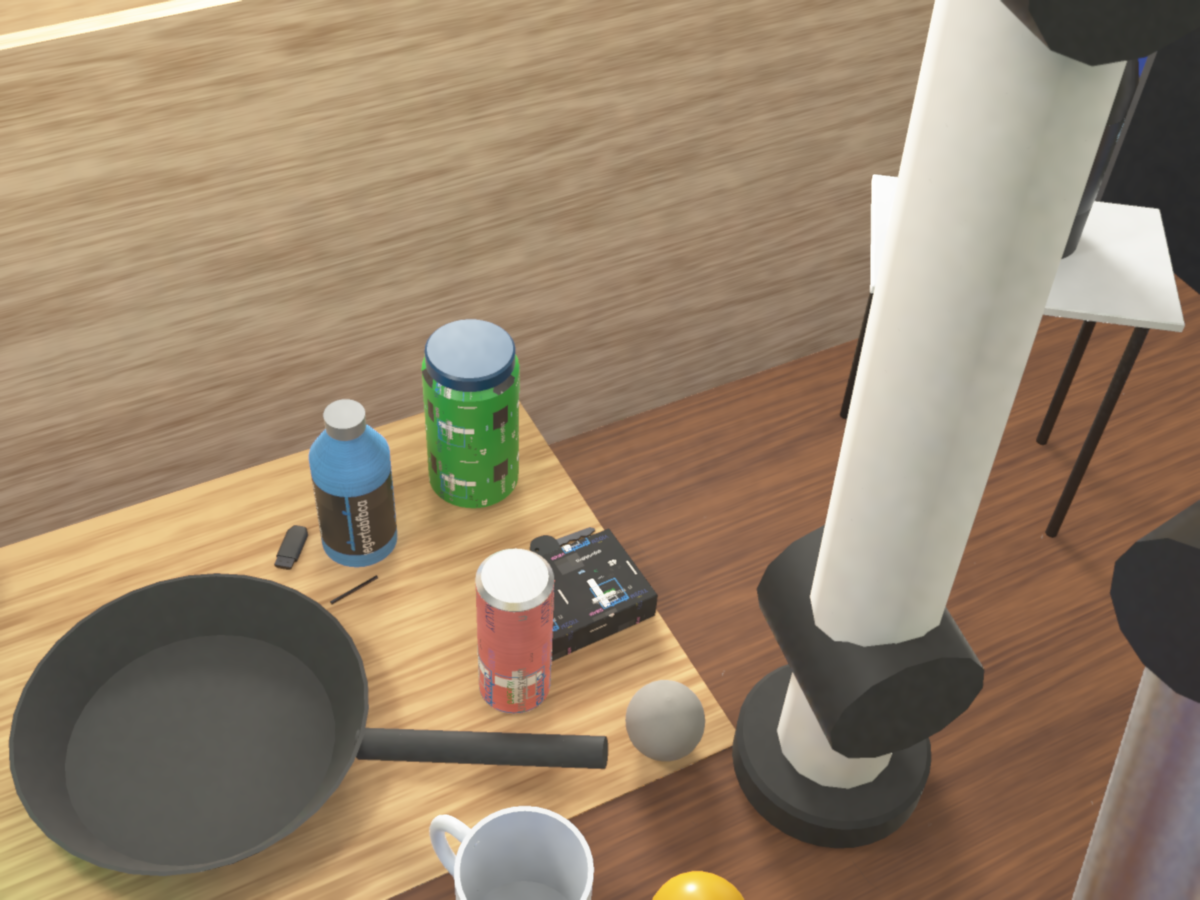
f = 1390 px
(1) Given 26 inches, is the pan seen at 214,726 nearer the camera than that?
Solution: no
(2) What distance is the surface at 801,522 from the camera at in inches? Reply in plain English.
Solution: The estimated depth of the surface at 801,522 from the camera is 45.7 inches.
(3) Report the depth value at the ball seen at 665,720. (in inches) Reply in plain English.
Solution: The distance from the camera to the ball seen at 665,720 is 37.8 inches.
